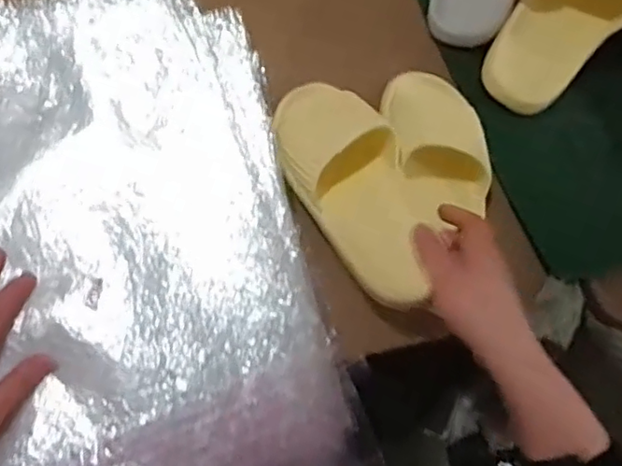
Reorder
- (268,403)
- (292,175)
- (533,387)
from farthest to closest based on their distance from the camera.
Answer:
1. (292,175)
2. (268,403)
3. (533,387)

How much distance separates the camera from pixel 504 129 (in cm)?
66.1

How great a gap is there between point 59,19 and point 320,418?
17.35 inches

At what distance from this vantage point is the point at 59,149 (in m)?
0.50

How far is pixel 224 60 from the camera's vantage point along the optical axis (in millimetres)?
538

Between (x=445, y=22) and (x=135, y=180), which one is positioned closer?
(x=135, y=180)

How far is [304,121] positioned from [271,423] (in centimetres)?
26.7

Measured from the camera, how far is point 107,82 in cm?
51.4

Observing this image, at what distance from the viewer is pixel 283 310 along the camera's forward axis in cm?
49.7

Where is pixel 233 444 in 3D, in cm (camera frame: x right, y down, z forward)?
(-6.5, 16.1, 47.7)

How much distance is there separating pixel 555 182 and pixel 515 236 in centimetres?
8.6

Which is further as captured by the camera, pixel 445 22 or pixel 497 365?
pixel 445 22

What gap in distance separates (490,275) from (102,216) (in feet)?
1.06

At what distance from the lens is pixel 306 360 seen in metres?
0.50

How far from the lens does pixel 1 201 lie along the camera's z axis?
485 mm

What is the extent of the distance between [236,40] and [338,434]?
1.196ft

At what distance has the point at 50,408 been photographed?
0.46 meters

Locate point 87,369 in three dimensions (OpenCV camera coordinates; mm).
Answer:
(-183, 108, 467)

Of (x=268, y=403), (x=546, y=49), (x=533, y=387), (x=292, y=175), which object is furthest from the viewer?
(x=546, y=49)

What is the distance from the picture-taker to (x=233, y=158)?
52.4 centimetres

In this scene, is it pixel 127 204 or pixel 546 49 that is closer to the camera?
pixel 127 204

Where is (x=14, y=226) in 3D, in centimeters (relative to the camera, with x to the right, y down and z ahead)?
(-26.4, -0.5, 48.6)

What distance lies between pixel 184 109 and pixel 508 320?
0.32m
